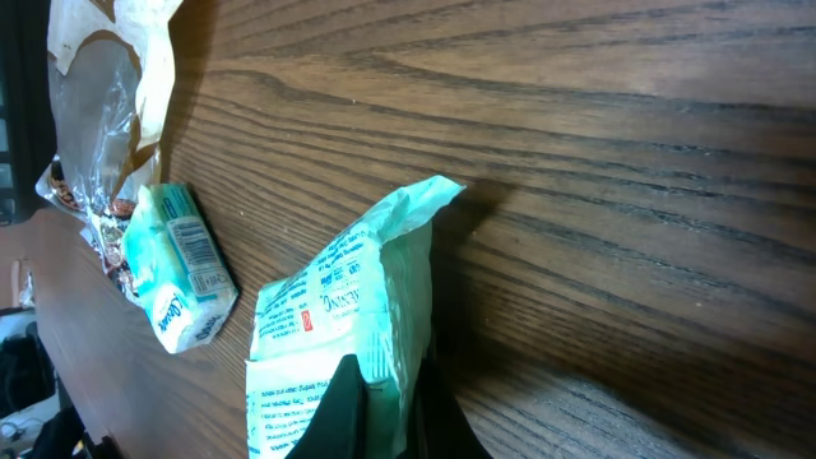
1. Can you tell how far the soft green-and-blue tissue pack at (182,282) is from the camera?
18.7 cm.
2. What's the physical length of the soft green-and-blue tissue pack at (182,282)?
8.3 cm.
